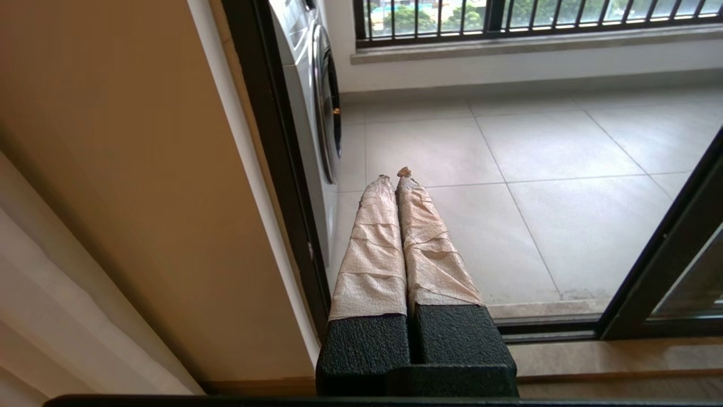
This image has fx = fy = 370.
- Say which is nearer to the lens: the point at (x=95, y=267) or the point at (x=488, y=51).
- The point at (x=95, y=267)
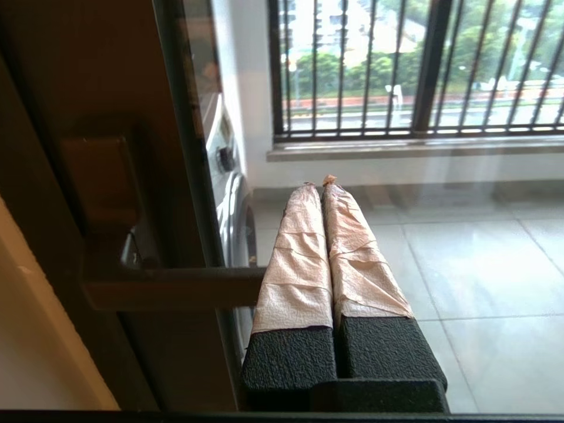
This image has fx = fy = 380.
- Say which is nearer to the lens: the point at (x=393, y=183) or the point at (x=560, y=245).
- The point at (x=560, y=245)
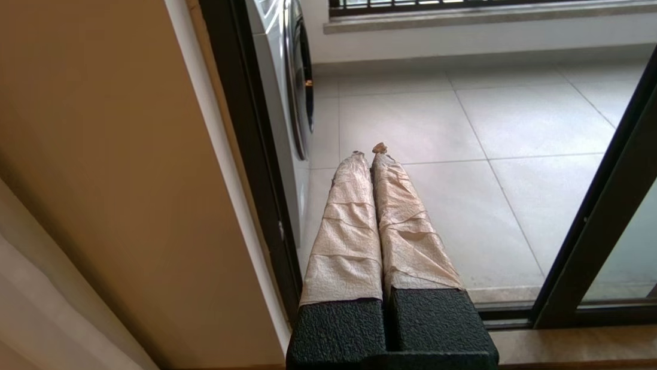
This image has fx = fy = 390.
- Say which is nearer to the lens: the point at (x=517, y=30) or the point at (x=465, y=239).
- The point at (x=465, y=239)
